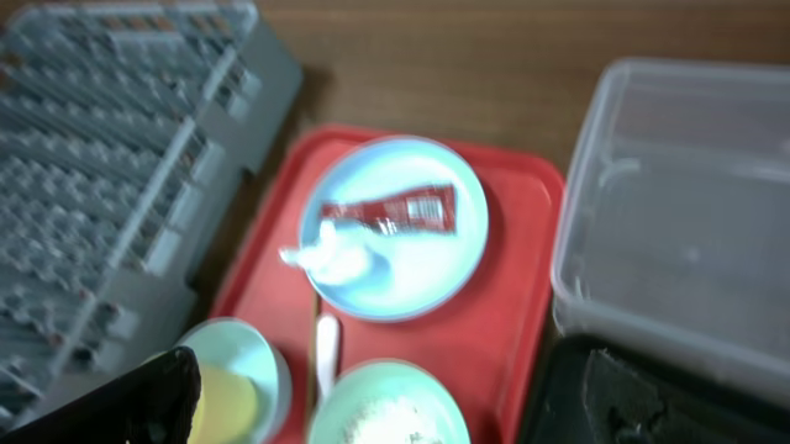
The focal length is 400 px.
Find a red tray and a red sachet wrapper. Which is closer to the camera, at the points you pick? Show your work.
Red tray: at (473, 341), depth ≈ 33.5 cm
Red sachet wrapper: at (417, 210), depth ≈ 38.3 cm
Depths: 33.5 < 38.3
Closer to the camera: red tray
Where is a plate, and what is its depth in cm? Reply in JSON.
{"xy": [426, 260], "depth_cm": 37.1}
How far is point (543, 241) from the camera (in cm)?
35.0
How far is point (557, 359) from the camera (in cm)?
30.7
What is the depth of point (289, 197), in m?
0.450
